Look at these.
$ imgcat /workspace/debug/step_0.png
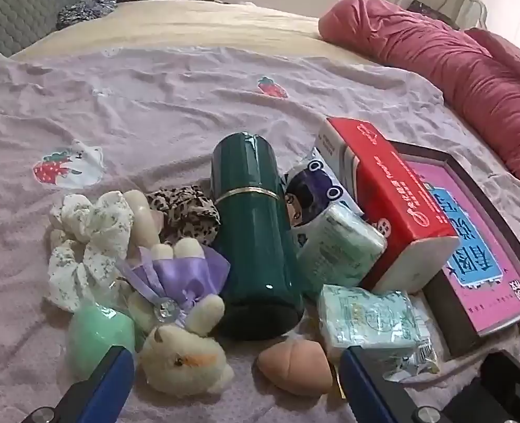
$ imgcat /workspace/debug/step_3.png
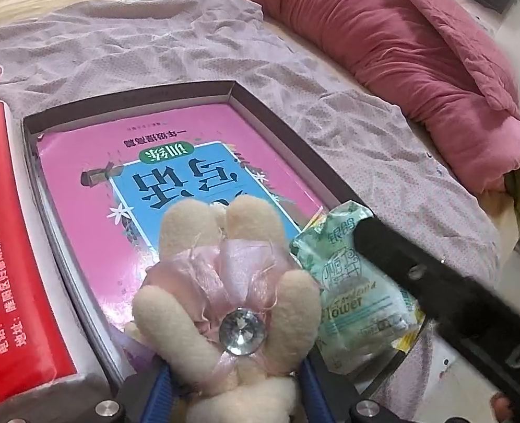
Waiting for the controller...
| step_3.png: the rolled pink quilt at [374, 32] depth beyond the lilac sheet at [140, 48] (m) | 0.159 |
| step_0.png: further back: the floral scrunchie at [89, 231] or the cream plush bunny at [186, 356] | floral scrunchie |
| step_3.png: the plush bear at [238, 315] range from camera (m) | 0.098 |
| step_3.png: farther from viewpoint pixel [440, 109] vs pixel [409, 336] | pixel [440, 109] |
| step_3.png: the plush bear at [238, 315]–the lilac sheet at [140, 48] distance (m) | 0.425 |
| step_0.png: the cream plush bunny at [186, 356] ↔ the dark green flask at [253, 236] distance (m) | 0.093 |
